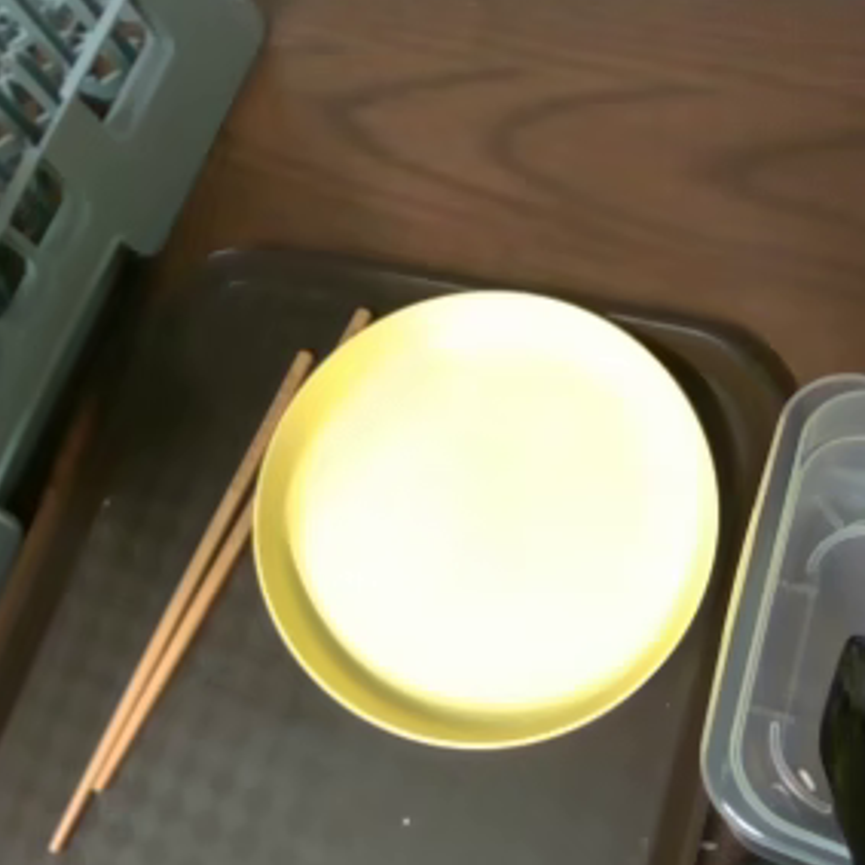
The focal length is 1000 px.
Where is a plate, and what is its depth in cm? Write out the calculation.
Location: (490, 478)
Edge pixels: (255, 521), (716, 521)
Apparent size = 716 - 255 = 461 px
True size ~ 18.5 cm
Distance = focal length * true size / apparent size = 1000 * 18.5 / 461 = 40.1 cm
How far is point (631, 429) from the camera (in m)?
0.398
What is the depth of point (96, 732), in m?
0.429
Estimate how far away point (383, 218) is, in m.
0.490
